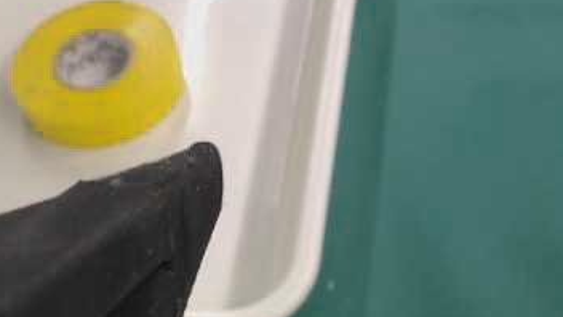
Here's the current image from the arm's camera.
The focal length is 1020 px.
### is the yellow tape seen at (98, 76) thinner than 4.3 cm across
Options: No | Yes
No

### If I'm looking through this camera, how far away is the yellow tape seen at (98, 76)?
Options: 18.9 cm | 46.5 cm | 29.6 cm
46.5 cm

